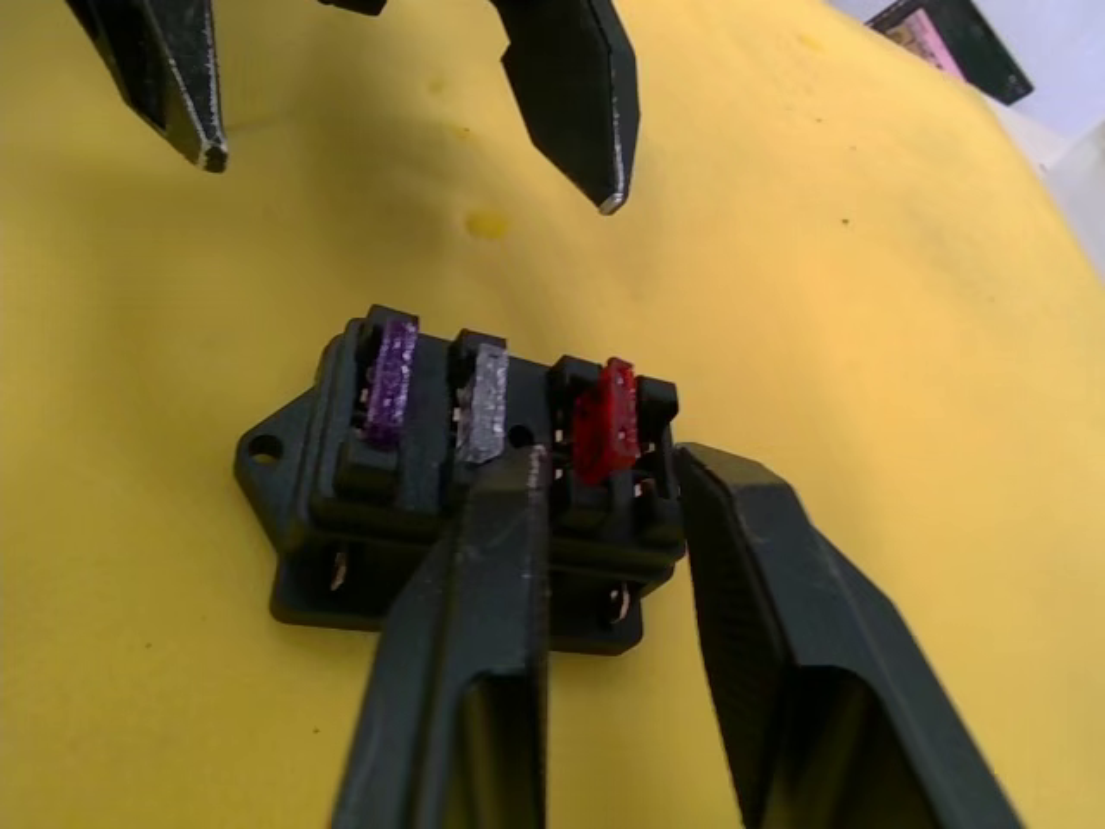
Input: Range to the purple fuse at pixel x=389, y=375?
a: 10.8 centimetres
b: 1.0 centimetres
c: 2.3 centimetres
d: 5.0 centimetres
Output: a
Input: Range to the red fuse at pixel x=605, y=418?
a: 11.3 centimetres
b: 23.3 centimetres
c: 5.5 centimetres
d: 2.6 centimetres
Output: a
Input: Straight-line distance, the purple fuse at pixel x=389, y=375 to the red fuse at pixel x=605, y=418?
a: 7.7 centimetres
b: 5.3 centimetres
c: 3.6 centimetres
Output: c
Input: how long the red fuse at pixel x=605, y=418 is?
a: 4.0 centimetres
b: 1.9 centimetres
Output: b
